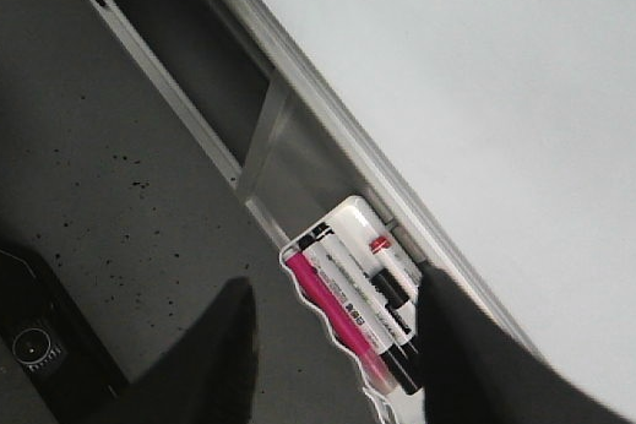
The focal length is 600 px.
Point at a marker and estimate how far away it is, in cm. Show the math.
Pixel: (315, 289)
Edge pixels: (288, 250), (392, 391)
Size in the image = √((392 - 288)² + (391 - 250)²) = 175 px
Real size ≈ 13.3 cm
Depth = focal length × real size / size in the image = 600 × 13.3 / 175 = 45.6 cm
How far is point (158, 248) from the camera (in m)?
1.122
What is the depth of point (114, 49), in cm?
122.9
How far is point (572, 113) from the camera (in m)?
0.284
